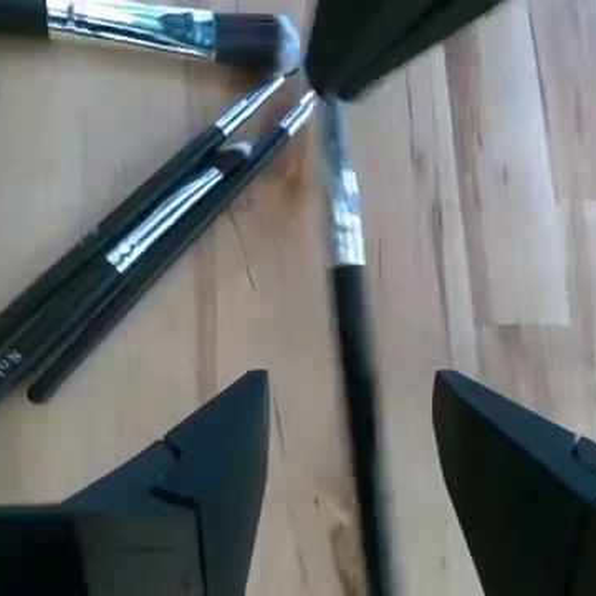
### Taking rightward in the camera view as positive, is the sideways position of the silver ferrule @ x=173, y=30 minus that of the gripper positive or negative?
Negative

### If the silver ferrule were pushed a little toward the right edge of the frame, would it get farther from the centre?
No

